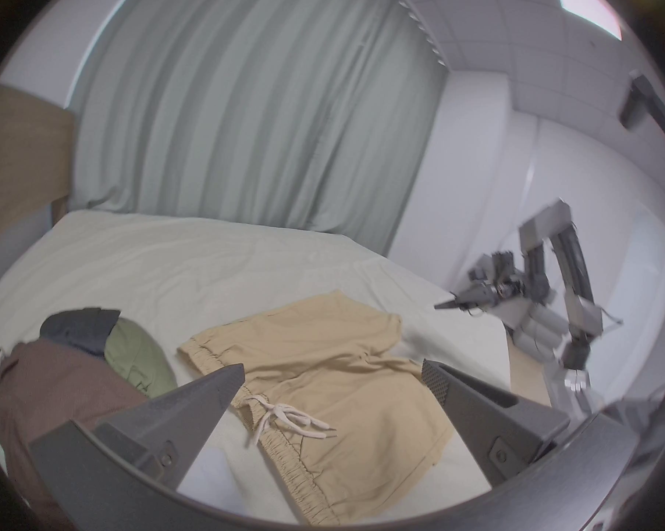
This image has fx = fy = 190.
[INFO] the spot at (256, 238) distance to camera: 35 inches
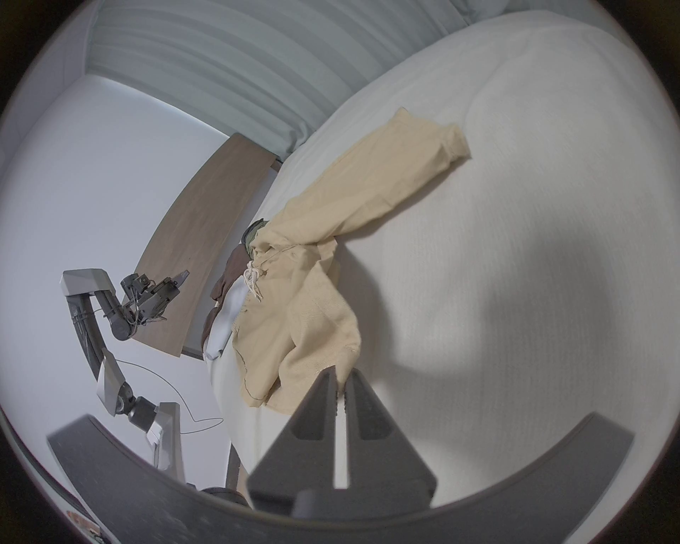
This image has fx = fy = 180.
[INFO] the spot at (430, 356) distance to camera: 4 inches
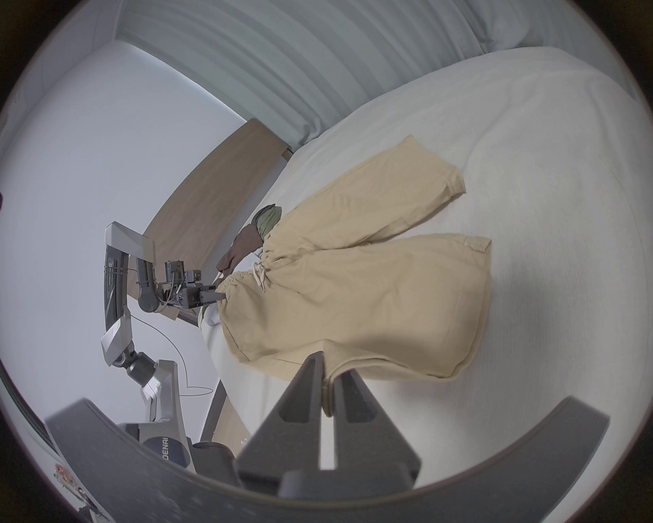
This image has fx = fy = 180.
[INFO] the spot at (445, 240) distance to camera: 6 inches
